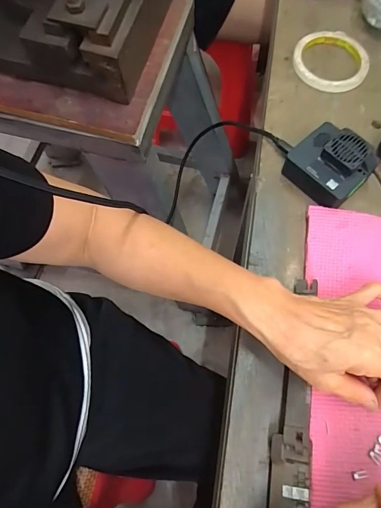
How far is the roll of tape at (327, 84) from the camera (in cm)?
47.2
